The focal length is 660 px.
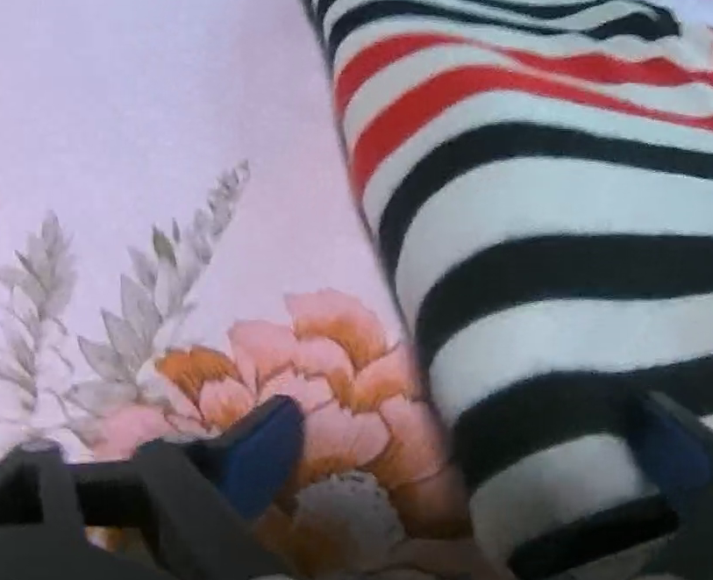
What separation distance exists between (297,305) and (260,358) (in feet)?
0.071

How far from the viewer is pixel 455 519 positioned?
0.481ft

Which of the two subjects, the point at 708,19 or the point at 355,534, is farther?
the point at 708,19

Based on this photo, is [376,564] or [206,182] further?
[206,182]

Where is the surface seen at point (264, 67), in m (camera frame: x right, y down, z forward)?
(-0.042, -0.096, 0.270)

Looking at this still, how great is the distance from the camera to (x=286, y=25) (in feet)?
0.966

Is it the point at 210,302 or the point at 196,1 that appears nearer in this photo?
the point at 210,302

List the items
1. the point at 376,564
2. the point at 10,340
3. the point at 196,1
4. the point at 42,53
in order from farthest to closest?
the point at 196,1 → the point at 42,53 → the point at 10,340 → the point at 376,564

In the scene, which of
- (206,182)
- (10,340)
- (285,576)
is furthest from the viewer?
(206,182)

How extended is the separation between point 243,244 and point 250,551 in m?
0.139

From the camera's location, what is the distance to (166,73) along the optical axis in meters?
0.258

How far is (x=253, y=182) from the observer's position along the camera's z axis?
222mm

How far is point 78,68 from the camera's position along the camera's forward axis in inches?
9.94

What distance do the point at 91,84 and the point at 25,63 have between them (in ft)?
0.135

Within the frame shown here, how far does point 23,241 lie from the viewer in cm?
18.9

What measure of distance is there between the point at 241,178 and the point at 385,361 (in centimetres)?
8.7

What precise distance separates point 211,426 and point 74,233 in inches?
3.20

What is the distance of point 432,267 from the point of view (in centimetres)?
16.5

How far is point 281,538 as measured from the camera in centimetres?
14.5

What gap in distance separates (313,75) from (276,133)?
4.5cm

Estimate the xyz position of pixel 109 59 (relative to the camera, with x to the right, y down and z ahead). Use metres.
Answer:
(-0.113, -0.098, 0.261)

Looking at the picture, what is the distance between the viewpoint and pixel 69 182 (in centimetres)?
20.8

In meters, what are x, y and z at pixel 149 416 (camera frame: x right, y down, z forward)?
(-0.054, 0.033, 0.160)
